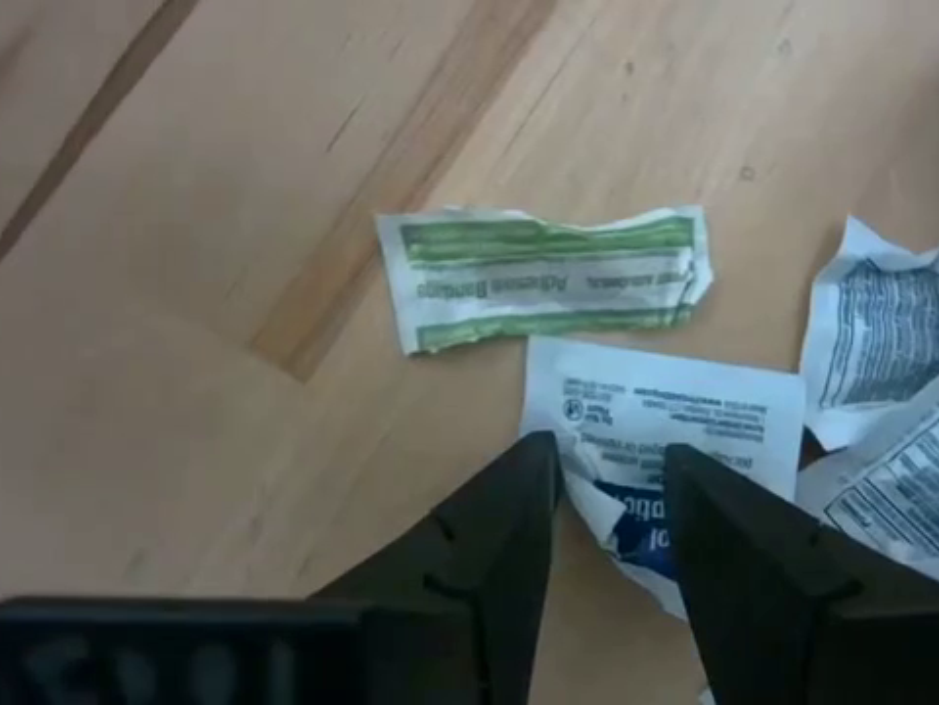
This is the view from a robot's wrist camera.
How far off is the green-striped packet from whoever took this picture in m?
~0.105 m.
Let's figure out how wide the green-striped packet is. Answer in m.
~0.019 m.
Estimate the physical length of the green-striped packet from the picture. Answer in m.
~0.056 m.
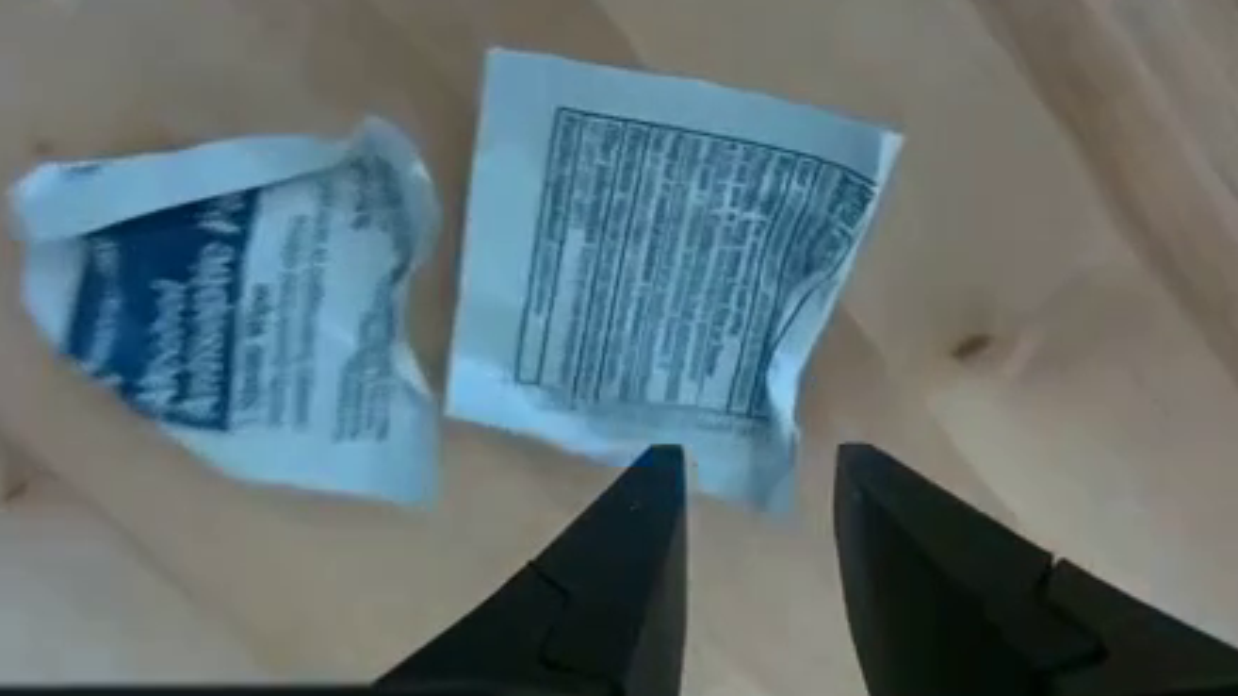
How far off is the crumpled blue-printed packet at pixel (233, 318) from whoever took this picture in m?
~0.103 m.
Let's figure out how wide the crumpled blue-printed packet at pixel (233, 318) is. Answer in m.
~0.040 m.
